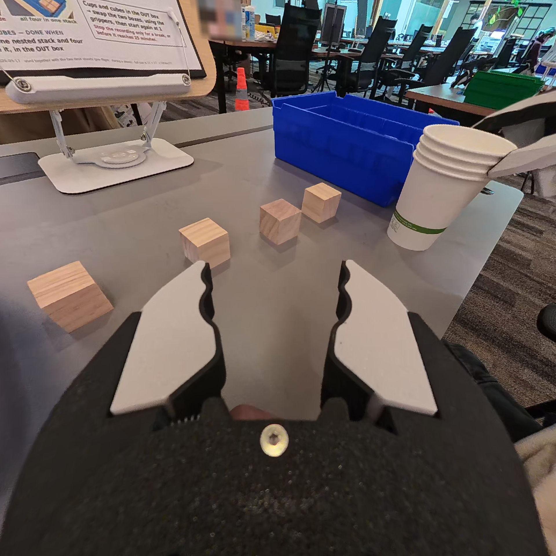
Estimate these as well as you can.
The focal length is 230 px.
Which one is closer up, the surface at (330,380) or the surface at (183,57)?

The surface at (330,380) is closest.

For this image, is the camera closer to the surface at (128,3) or not, when compared with the surface at (152,330)?

no

What's the camera's distance to the surface at (511,381)? (in centimetres)

About 98.0 cm from the camera.

What's the z-distance of the surface at (173,272) from the camera? (in centimetres)

Approximately 26.4 cm.

How far from the camera would you say the surface at (331,166) is? (in centimetres)

Close to 42.2 cm.

